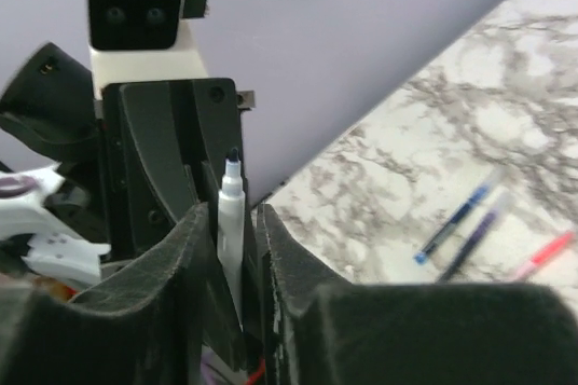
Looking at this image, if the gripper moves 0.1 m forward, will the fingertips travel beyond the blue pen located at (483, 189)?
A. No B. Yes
A
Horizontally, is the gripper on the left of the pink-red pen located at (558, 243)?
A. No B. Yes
B
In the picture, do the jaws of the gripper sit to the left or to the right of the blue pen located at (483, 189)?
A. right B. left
B
